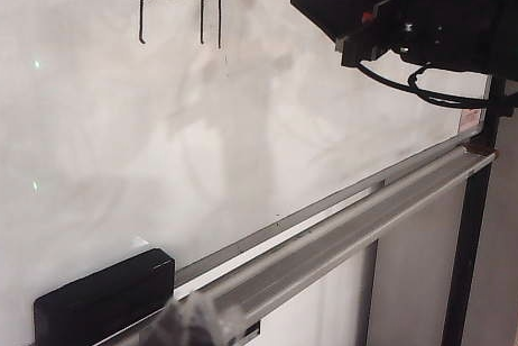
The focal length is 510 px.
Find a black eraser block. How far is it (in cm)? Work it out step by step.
Pixel: (91, 308)
Edges: (35, 336), (174, 267)
Size in pixels = √((174 − 35)² + (336 − 267)²) = 155 px
True size ≈ 12.9 cm
Depth = focal length × true size / size in pixels = 510 × 12.9 / 155 = 42.4 cm
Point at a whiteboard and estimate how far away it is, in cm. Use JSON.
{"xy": [38, 143], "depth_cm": 37.5}
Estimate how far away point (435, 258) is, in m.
1.32
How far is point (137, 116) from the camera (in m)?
0.43
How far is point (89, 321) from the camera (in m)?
0.42
